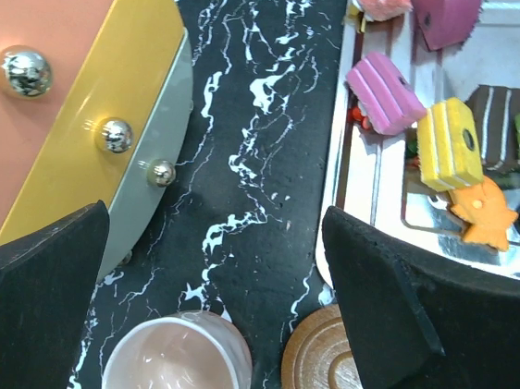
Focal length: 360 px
(1) Which is nearer the right edge of the frame, the pink cup or the pink sweet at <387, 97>?
a: the pink cup b: the pink sweet
Solution: b
(2) Pushing it toward the image centre, which direction does the pink sweet go: right or left?
a: right b: left
Solution: b
(3) Which half of the picture (left or right) would you mask so that the part of the tray at <368, 183> stays visible?
a: right b: left
Solution: b
